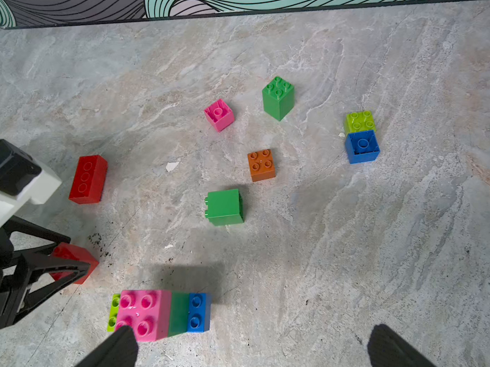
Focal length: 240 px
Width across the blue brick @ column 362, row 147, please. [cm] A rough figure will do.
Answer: 4 centimetres, roughly.
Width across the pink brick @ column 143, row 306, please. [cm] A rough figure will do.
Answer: 4 centimetres, roughly.
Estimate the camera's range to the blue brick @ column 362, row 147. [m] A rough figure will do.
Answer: It's about 0.32 metres away.
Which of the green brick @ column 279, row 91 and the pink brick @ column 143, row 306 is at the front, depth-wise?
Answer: Pretty sure it's the pink brick.
